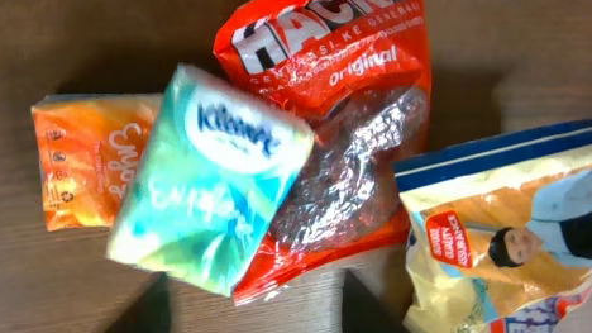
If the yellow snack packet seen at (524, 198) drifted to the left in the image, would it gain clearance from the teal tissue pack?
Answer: no
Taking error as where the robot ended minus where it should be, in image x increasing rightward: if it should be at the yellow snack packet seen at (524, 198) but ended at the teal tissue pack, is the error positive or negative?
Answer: negative
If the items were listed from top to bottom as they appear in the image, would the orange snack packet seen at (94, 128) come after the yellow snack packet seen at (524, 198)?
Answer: no
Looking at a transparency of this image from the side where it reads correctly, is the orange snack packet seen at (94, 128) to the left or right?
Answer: left
